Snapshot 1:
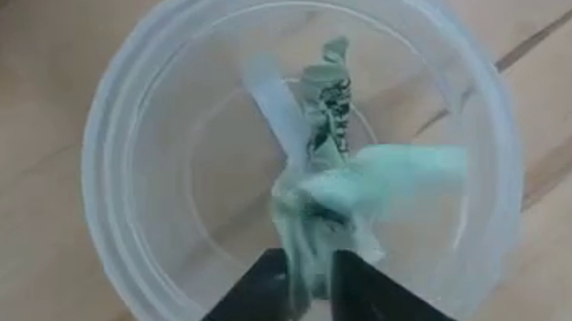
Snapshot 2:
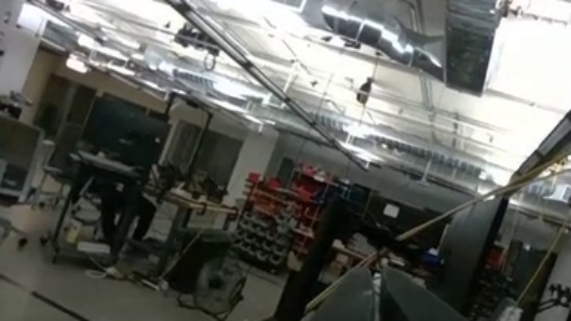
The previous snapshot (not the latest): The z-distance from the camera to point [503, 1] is 19 cm.
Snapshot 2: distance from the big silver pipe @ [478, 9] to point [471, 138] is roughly 215 cm
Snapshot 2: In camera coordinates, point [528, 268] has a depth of 434 cm.
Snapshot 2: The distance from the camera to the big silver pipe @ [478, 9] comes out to 265 cm.
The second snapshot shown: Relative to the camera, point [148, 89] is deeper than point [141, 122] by 102 cm.
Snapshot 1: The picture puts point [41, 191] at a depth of 18 cm.
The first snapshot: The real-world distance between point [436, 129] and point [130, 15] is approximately 11 cm.
